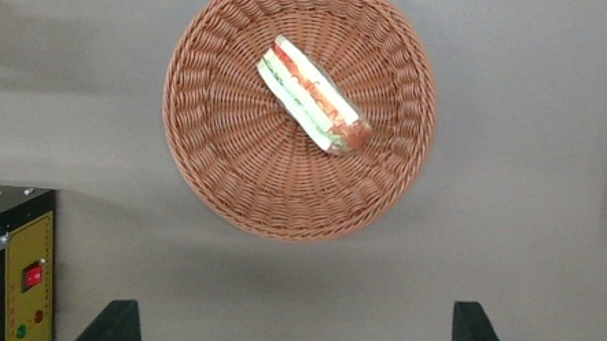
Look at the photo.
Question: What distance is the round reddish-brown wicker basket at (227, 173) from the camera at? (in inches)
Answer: 24.1 inches

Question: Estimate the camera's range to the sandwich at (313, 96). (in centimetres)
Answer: 52.3 centimetres

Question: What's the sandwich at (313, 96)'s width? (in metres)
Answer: 0.050 metres

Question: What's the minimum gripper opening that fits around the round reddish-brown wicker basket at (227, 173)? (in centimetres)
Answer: 29.0 centimetres

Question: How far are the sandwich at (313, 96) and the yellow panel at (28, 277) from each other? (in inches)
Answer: 14.3 inches

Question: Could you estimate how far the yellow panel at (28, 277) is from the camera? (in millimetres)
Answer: 567 millimetres

